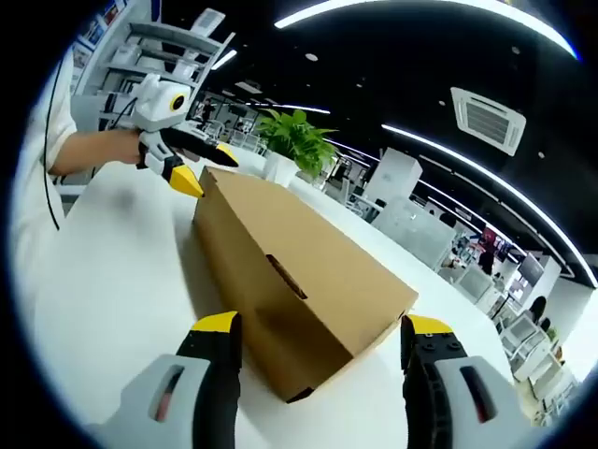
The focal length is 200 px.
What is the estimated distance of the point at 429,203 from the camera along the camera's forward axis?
16.899 ft

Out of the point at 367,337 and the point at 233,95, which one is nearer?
the point at 367,337

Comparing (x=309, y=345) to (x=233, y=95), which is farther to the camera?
(x=233, y=95)

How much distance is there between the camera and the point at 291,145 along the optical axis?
2.352ft

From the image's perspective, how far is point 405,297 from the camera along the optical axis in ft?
0.555

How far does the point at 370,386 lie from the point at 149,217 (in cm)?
36.7

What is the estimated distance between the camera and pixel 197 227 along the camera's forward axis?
0.842 feet

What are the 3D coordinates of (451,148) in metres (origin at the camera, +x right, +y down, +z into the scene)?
(2.633, -1.528, 2.868)

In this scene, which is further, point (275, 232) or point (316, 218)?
point (316, 218)

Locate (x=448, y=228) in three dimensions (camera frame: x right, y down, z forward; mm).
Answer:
(751, 4, 914)

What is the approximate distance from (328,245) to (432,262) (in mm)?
949

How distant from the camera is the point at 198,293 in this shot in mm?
171

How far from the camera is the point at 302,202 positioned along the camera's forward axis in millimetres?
328

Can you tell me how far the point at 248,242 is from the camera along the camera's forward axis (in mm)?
144

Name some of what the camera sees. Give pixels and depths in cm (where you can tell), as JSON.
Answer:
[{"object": "white table", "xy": [112, 253]}, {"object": "potted plant", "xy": [294, 145], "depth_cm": 70.8}]

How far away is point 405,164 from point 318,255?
223.47 inches

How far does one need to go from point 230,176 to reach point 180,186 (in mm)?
84

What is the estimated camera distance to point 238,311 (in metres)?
0.154
